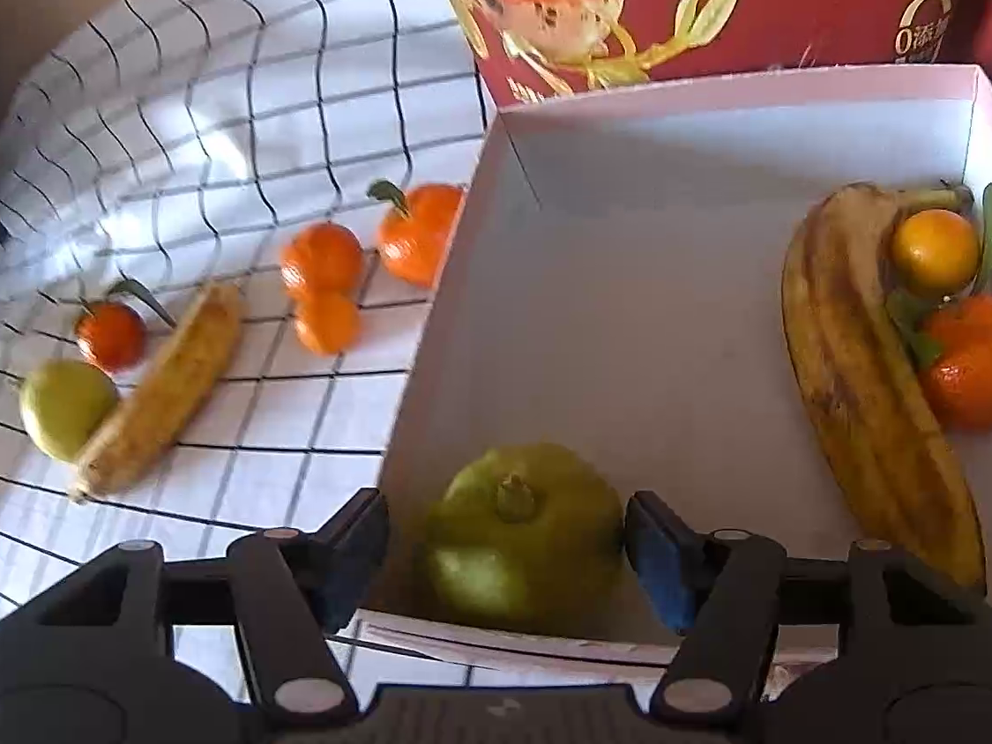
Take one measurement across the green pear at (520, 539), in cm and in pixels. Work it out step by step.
Actual size ≈ 3.9 cm
Edges: (512, 629), (530, 444)
Size in the image = sqrt((530 - 512)^2 + (629 - 444)^2) = 186 px
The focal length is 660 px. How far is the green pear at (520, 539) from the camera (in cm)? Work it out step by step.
Distance from the camera = focal length * actual size / size in the image = 660 * 3.9 / 186 = 13.8 cm
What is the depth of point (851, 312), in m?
0.18
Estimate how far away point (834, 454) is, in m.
0.17
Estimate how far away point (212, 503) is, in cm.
28.0
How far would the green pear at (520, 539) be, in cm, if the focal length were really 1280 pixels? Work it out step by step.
Distance from the camera = focal length * actual size / size in the image = 1280 * 3.9 / 186 = 26.8 cm
